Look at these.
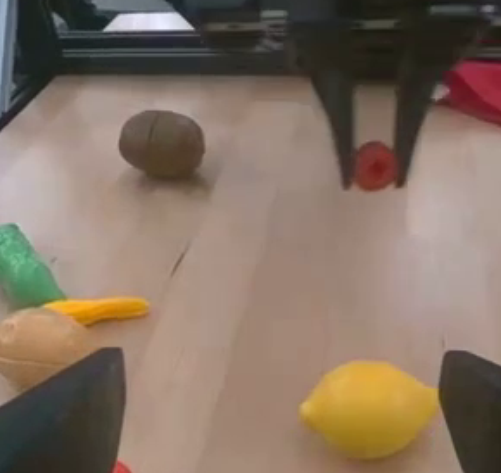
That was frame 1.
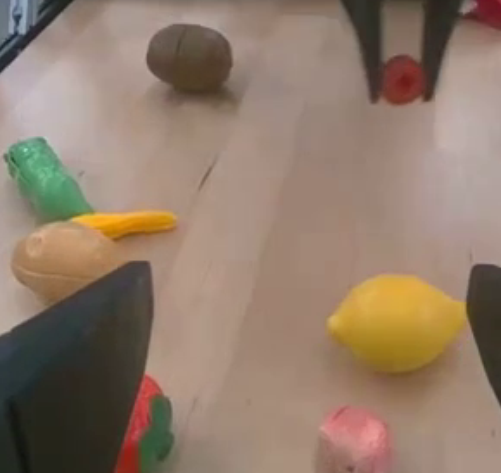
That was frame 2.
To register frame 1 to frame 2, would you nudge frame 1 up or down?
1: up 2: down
1

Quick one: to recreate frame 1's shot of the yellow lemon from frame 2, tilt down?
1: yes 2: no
2

